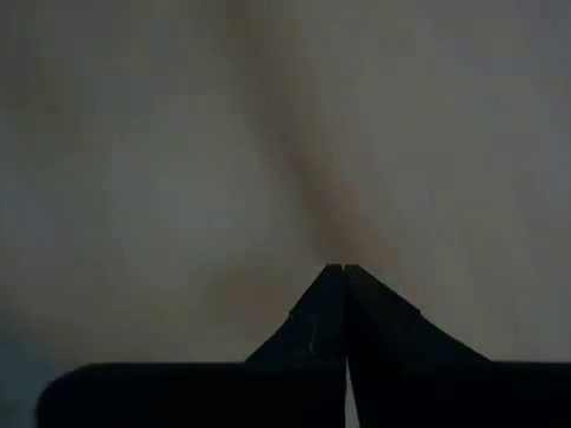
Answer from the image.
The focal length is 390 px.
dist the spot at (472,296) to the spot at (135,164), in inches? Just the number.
9.2
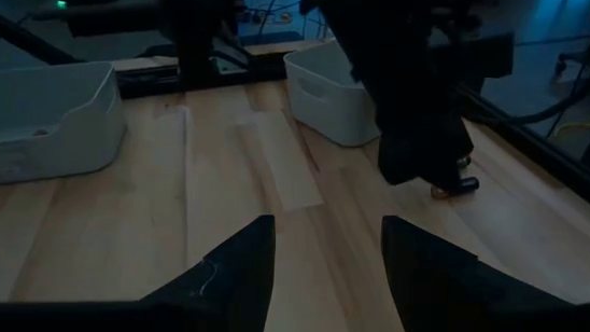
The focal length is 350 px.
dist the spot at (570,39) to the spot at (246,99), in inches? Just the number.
148.6
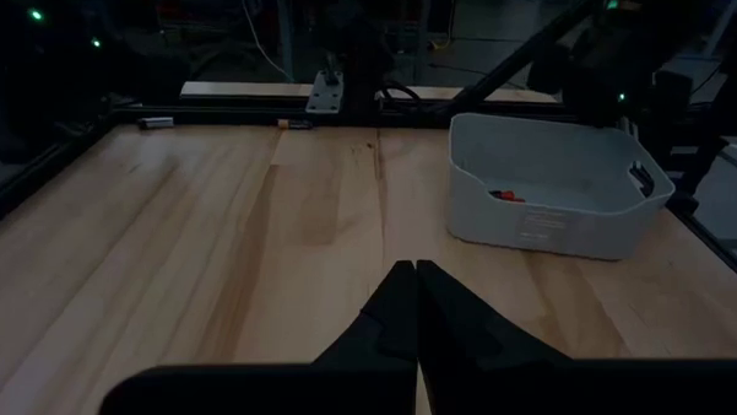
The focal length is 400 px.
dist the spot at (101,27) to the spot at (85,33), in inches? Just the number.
0.8
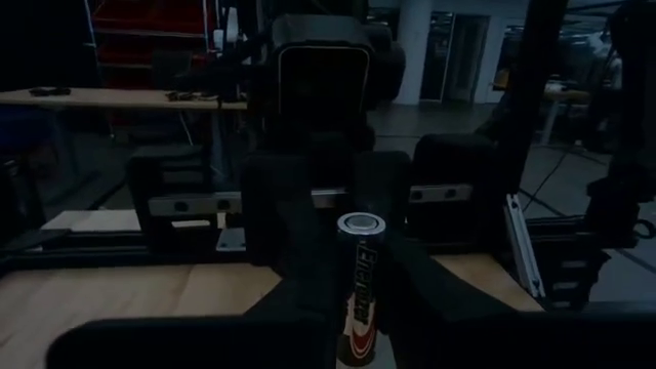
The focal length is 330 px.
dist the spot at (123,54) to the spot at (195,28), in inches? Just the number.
30.6
